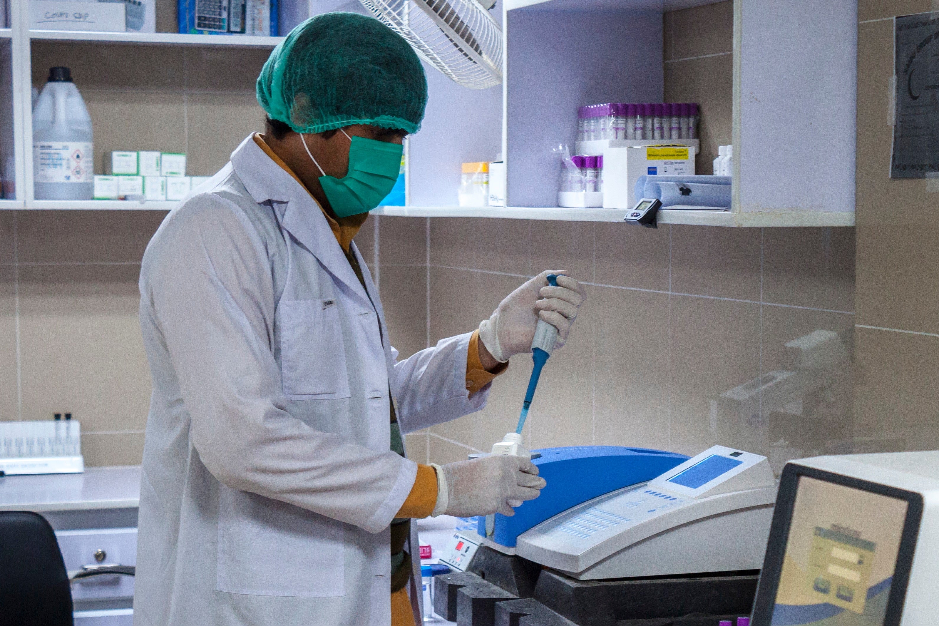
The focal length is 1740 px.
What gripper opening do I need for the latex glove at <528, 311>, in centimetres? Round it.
It's about 10 centimetres across.
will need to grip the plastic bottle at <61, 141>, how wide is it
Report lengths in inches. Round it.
Around 5 inches, I'd say.
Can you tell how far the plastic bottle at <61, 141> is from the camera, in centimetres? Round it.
Its depth is about 343 centimetres.
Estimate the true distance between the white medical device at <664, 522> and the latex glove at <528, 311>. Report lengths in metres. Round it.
About 0.37 metres, straight-line.
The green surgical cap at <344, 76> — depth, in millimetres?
Approximately 2151 millimetres.
